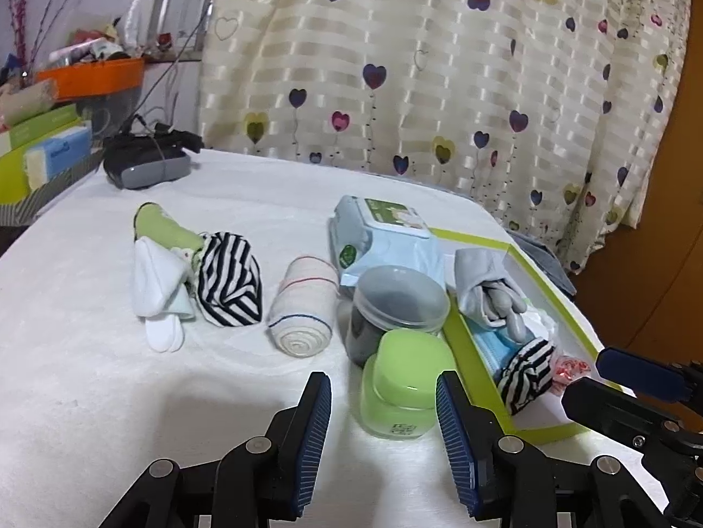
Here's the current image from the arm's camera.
Which of the green jar or the wipes pack would a ball rolled straight from the camera at constant speed take longer to hit, if aimed at each in turn?
the wipes pack
If tape were laid horizontally from the left edge of the picture, which would it reach using less tape, the bandage roll or the green jar?
the bandage roll
After mirroring the image horizontally, which of the two has the larger x coordinate, the white sock located at 156,289 or the grey glove?
the white sock
A person stands across from the camera looking straight at it. To that person, is the green jar on the right or left side of the bandage roll?
left
When the wrist drifts left in the image from above the wipes pack, is it going toward or away from the green sock located at 162,226?
toward
Would light from a torch held at the grey glove have to travel right or left across the picture to reach the white sock located at 156,289?
left
